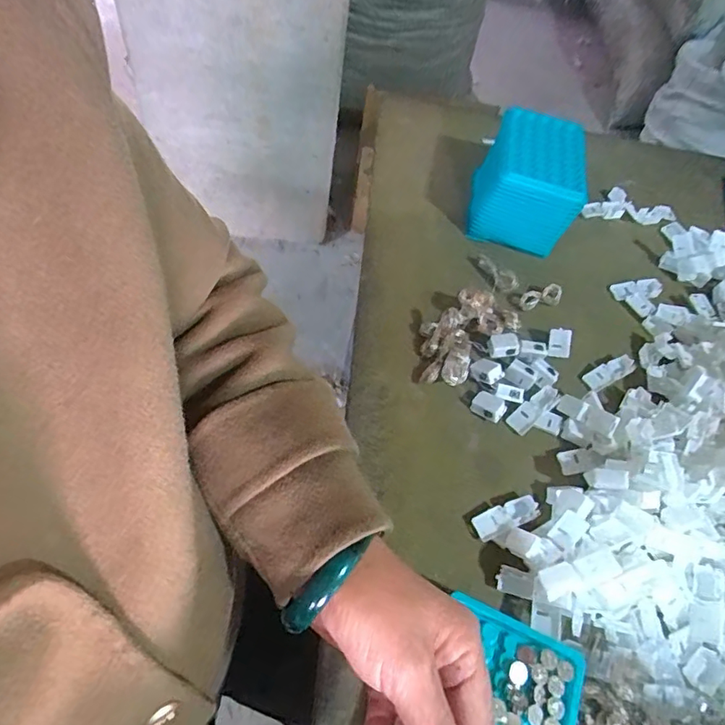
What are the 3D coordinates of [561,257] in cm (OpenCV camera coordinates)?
(22.2, -11.6, 56.2)

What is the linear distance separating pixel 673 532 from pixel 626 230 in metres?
0.37

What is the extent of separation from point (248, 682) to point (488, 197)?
54.9cm

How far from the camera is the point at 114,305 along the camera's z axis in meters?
0.18

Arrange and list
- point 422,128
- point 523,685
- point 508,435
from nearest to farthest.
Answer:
point 523,685, point 508,435, point 422,128

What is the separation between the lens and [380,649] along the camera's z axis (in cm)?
22.6

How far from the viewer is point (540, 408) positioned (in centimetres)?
44.6

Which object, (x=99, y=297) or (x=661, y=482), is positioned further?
(x=661, y=482)

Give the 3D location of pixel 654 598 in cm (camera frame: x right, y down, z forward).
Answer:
(20.6, 16.6, 35.6)

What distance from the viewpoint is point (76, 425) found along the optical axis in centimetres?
18.9

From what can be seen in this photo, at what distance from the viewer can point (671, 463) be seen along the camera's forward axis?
0.38 metres

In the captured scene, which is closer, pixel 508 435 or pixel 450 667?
pixel 450 667

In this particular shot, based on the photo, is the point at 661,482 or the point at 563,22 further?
the point at 563,22

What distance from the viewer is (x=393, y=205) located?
1.824 feet

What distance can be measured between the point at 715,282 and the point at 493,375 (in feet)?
1.04

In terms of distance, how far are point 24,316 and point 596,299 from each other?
52.4 centimetres

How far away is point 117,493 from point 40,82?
0.15 meters

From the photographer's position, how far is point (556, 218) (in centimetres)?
51.0

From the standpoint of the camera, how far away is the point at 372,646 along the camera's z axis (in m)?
0.23

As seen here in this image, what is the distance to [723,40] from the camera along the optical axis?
56.11 inches

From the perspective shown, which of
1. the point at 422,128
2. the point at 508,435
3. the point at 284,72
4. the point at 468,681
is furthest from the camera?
the point at 284,72

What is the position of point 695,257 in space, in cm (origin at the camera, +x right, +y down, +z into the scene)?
(35.9, -11.3, 54.5)

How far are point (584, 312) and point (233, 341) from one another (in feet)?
1.30
